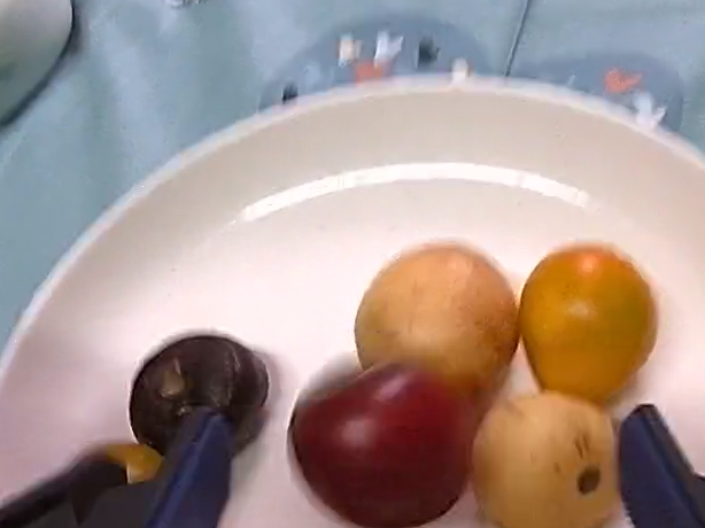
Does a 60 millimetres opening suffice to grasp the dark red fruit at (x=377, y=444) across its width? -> Yes.
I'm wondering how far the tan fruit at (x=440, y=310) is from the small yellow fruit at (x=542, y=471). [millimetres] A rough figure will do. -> Around 51 millimetres.
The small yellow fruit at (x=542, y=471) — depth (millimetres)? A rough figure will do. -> Around 149 millimetres.
